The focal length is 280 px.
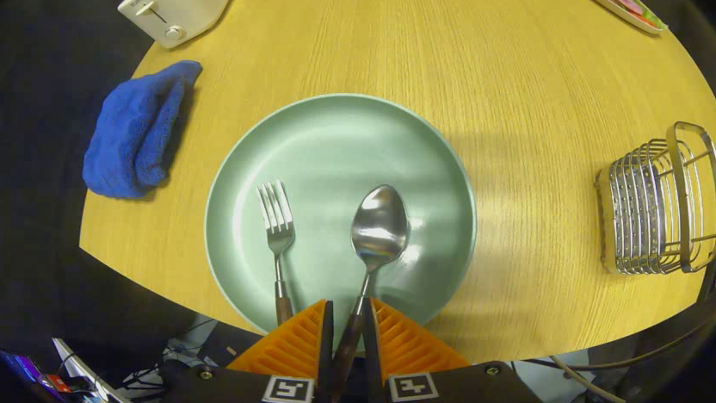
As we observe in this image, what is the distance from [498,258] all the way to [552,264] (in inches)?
1.79

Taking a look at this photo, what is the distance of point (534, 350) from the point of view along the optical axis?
151mm

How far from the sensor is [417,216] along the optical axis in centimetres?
17.1

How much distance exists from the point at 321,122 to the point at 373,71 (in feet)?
0.220

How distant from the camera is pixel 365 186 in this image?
0.591ft

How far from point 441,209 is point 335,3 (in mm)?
244

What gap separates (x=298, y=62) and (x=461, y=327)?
0.270 meters

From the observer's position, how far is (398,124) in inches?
6.68

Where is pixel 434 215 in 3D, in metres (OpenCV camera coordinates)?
(0.046, 0.010, 0.167)

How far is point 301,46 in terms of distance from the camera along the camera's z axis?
214 millimetres

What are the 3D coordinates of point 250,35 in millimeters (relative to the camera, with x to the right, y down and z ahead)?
(-111, -199, 232)

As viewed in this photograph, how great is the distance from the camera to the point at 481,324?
163 millimetres

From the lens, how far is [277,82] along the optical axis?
21.5cm

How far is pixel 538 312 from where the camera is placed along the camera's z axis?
158mm

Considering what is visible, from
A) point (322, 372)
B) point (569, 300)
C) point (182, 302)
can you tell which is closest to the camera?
point (322, 372)

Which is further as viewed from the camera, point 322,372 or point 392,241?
point 392,241

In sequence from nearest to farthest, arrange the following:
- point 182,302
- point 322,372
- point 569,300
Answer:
point 322,372 < point 569,300 < point 182,302

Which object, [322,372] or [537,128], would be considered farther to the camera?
[537,128]

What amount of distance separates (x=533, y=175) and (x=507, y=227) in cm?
4.6

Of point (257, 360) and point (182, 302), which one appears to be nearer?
point (257, 360)

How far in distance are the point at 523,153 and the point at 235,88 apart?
252 millimetres

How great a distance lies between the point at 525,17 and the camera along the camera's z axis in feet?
0.582

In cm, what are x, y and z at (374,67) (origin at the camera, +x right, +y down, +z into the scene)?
(1.4, -12.0, 19.8)
